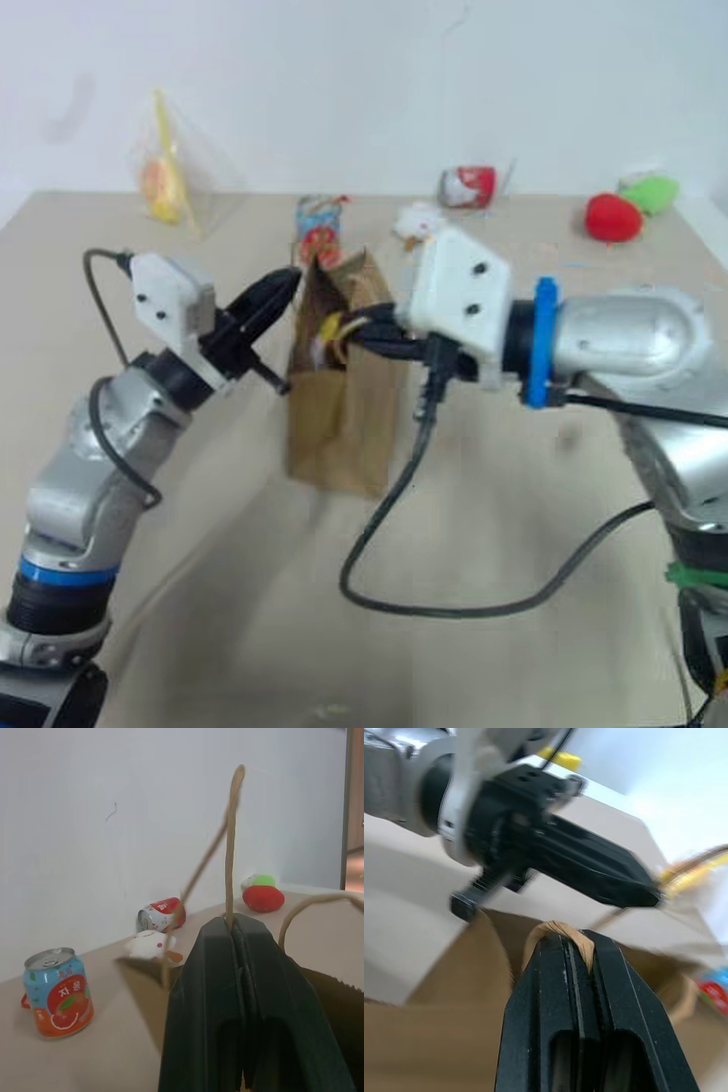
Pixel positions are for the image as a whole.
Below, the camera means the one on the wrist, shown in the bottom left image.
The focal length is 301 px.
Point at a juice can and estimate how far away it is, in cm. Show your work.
Location: (57, 992)
Edges: (45, 950), (64, 1036)
Apparent size = sqrt((64 - 45)**2 + (1036 - 950)**2) = 88 px
Real size ~ 10.1 cm
Depth = focal length * real size / apparent size = 301 * 10.1 / 88 = 34.5 cm
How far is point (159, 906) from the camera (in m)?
0.637
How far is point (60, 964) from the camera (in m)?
0.322
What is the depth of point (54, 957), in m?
0.335
